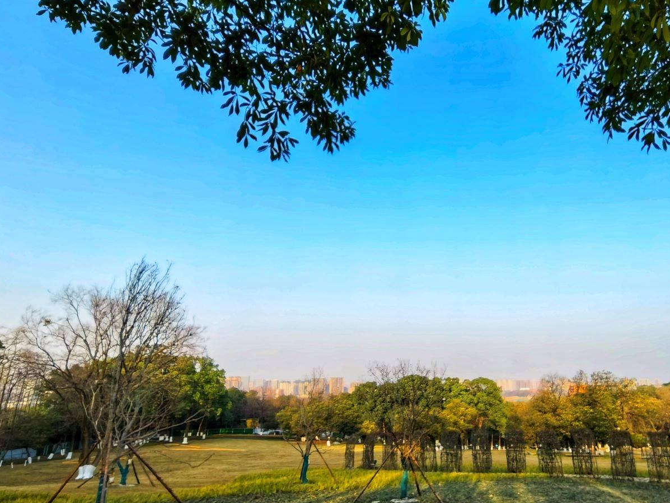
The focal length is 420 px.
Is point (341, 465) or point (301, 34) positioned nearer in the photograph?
point (301, 34)

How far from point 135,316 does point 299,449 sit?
838 cm

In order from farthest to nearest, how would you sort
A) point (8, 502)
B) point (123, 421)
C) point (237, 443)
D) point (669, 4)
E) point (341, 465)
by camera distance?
point (237, 443) > point (341, 465) > point (123, 421) > point (8, 502) > point (669, 4)

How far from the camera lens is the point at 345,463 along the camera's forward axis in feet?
66.0

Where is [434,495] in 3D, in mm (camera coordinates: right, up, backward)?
(2865, -6916, -10886)

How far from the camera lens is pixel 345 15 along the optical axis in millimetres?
3994

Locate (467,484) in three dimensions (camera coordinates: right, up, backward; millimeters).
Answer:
(5029, -8740, -14299)

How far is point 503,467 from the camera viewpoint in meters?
20.2

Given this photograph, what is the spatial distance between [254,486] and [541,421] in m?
20.5

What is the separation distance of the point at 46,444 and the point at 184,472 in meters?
22.1

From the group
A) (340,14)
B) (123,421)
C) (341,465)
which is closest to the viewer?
(340,14)

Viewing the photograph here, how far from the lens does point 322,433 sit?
101 feet

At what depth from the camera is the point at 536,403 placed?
96.7 ft

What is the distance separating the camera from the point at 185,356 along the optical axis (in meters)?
30.8

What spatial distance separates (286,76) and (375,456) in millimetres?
23364

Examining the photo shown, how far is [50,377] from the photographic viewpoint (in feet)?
83.2

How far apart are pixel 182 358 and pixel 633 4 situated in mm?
36342

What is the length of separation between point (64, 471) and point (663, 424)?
134 feet

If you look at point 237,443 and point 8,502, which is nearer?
point 8,502

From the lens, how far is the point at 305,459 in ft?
49.4

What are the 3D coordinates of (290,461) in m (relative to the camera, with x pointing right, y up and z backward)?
(-2.46, -12.84, -25.02)

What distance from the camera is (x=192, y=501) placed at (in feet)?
37.8
